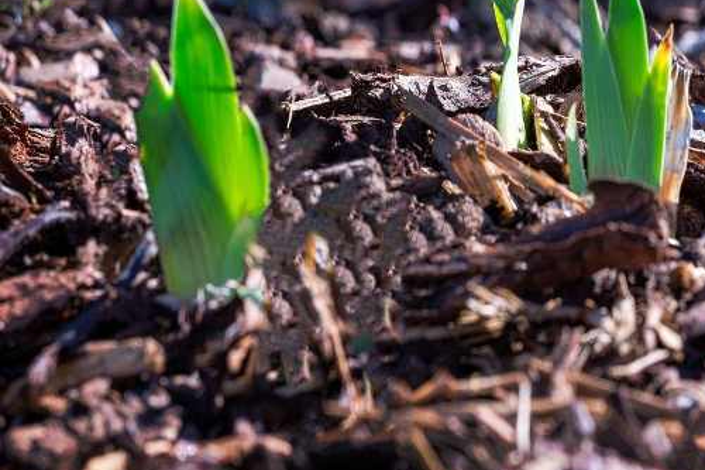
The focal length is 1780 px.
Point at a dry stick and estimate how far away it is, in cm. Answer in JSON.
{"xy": [489, 151], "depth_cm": 48.4}
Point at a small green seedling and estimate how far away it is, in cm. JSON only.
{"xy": [200, 154], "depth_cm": 42.9}
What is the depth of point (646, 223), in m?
0.441
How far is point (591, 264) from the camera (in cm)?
43.6
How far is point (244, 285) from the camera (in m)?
0.440
